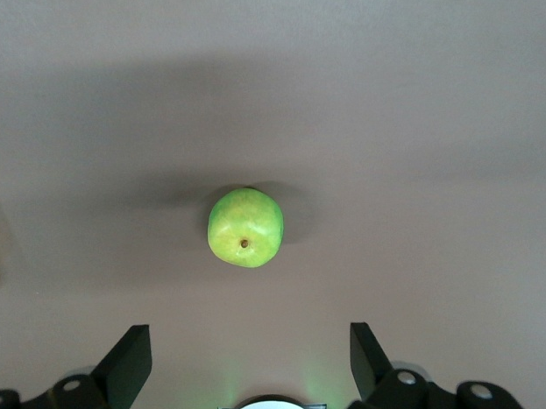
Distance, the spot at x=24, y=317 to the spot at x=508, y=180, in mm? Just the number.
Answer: 646
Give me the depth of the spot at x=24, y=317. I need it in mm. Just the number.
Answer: 467
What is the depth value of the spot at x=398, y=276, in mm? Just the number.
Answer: 443
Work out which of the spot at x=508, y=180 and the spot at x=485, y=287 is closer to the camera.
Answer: spot at x=508, y=180
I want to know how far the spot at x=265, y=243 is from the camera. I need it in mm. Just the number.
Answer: 334
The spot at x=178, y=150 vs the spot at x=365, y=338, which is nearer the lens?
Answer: spot at x=365, y=338
